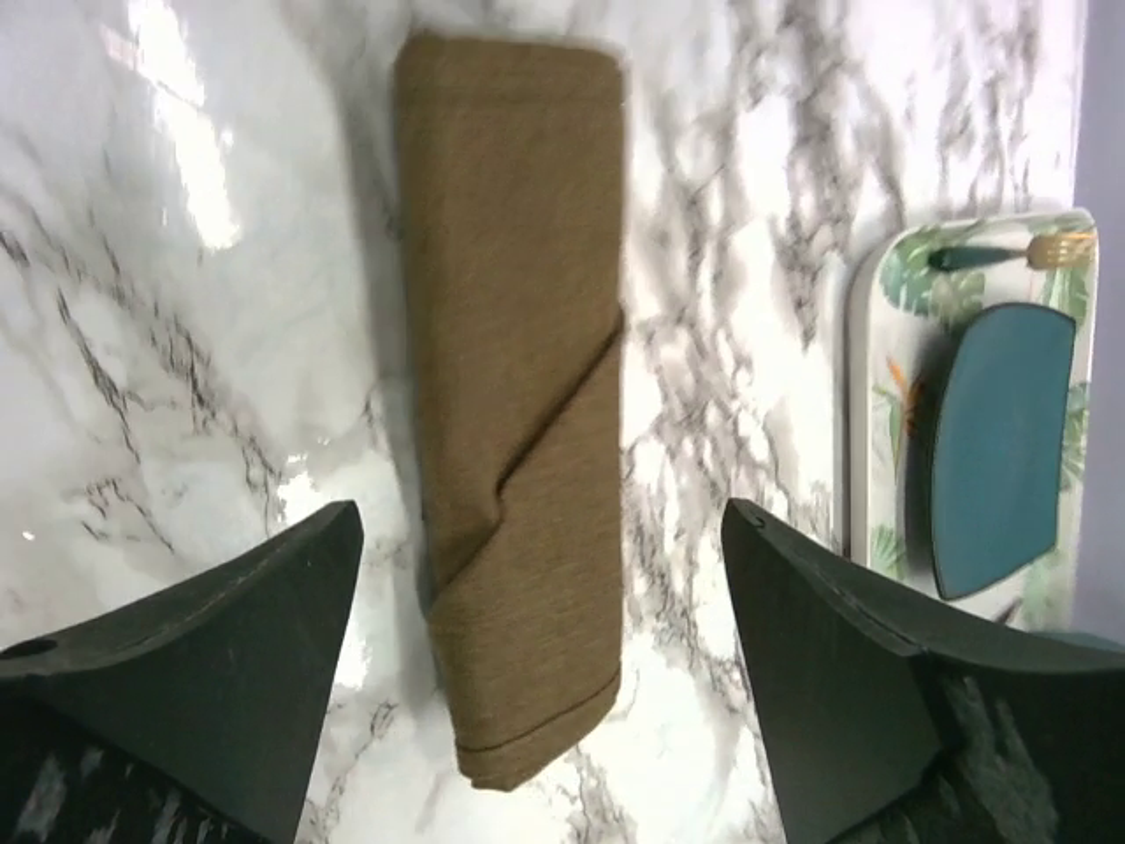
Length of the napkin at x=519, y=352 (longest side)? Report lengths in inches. 9.6 in
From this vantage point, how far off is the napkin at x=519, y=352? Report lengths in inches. 8.9 in
